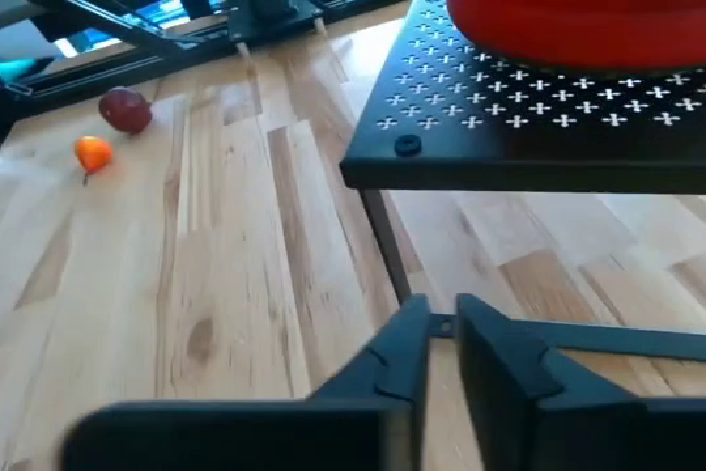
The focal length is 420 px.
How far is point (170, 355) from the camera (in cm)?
27.0
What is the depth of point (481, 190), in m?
0.145
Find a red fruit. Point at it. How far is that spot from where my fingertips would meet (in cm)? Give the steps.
Where the fingertips would meet: pixel (449, 306), depth ≈ 10.9 cm
Red fruit: pixel (124, 105), depth ≈ 44.6 cm
Ahead = object depth - fingertip depth = 44.6 - 10.9 = 33.7 cm
Right of the fingertips ≈ -31.2 cm
Down from the fingertips ≈ -15.6 cm
Distance = sqrt(ahead^2 + right^2 + down^2) = sqrt(33.7^2 + (-31.2)^2 + (-15.6)^2) = 48.5 cm
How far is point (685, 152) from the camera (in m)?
0.127
